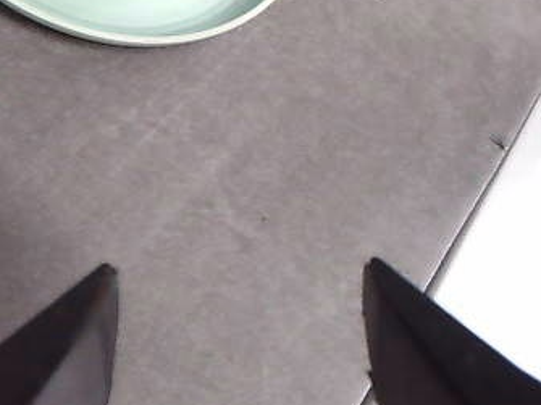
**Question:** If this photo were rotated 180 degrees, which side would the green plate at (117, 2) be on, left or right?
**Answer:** right

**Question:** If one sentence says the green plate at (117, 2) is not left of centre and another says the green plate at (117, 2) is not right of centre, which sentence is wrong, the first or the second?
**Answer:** the first

